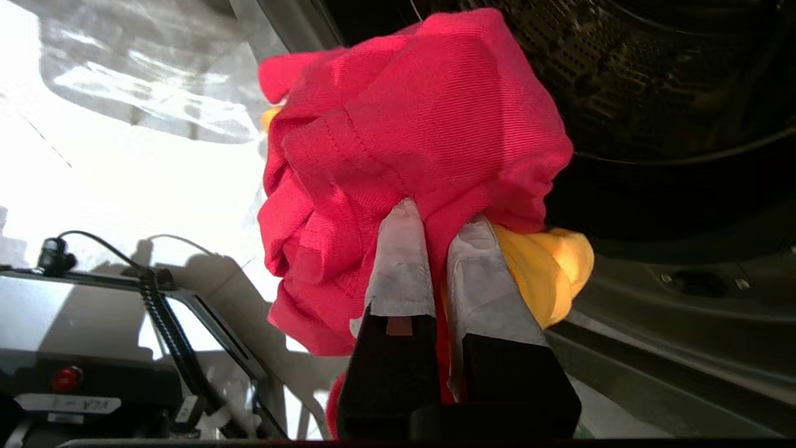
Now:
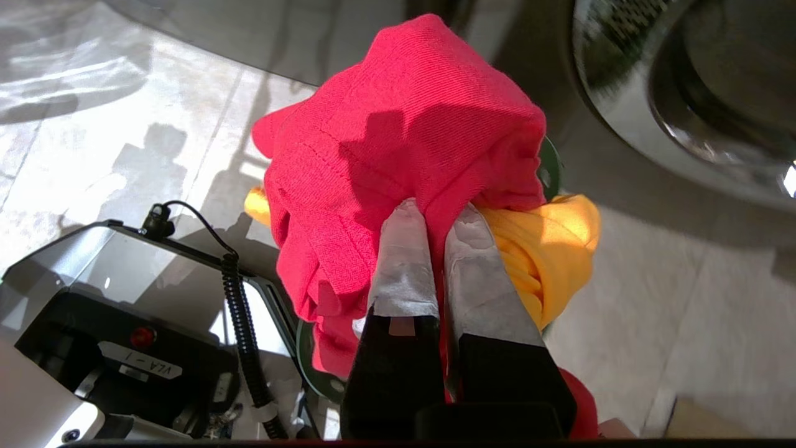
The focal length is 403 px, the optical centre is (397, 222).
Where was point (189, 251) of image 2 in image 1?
[97, 279]
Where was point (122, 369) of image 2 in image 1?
[50, 418]
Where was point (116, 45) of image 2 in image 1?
out of view
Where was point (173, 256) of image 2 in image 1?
[78, 288]
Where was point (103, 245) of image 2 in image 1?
out of view
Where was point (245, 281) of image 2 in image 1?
[167, 296]
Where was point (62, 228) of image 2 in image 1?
out of view
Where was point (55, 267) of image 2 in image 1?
out of view
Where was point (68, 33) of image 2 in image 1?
out of view
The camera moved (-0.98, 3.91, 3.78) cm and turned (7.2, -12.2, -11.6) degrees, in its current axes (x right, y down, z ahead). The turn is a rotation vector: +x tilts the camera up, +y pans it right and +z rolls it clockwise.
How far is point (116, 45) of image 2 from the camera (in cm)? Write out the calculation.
Same point in image 1: out of view, so can't triangulate
Estimated depth ~ 84.6 cm
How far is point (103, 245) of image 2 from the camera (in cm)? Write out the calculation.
Same point in image 1: out of view, so can't triangulate
Estimated depth ~ 55.7 cm
